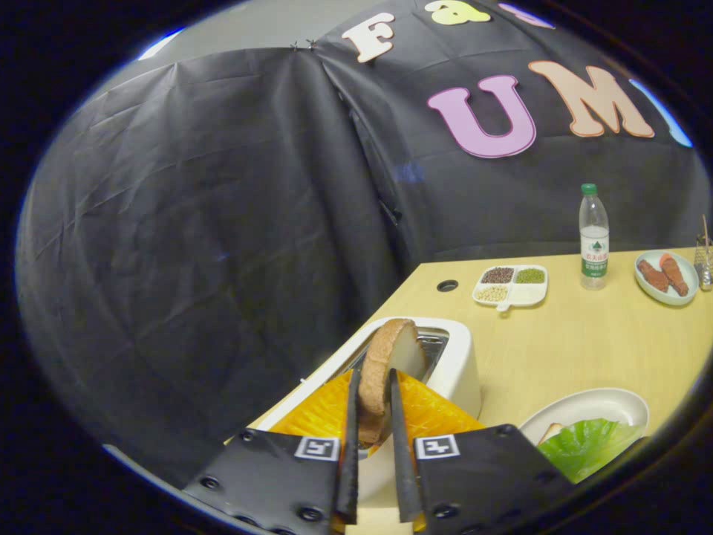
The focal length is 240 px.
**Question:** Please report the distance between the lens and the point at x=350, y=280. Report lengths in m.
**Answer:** Depth: 0.845 metres.

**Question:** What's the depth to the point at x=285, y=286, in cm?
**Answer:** Somewhere near 67.8 centimetres.

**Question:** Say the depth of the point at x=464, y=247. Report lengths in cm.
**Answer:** I'd say 83.6 centimetres.

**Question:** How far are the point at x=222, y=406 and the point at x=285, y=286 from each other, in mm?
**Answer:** Looks like 462 millimetres.

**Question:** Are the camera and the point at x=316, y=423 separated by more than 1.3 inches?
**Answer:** Yes.

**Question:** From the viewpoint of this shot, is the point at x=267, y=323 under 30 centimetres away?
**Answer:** No.

